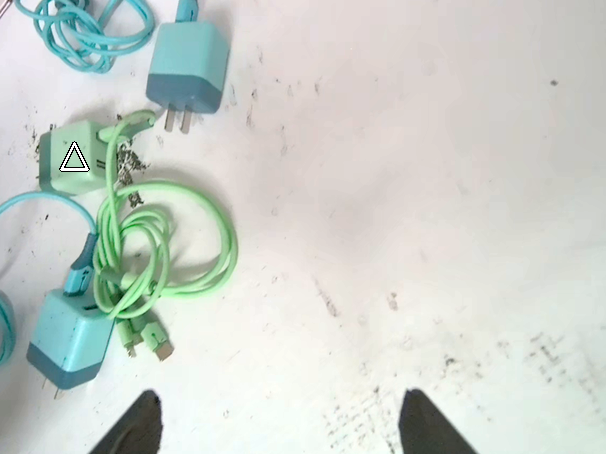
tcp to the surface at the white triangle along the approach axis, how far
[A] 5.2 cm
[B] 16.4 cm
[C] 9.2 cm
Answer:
[B] 16.4 cm
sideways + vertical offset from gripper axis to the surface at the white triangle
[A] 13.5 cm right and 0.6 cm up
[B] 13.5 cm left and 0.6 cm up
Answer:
[B] 13.5 cm left and 0.6 cm up
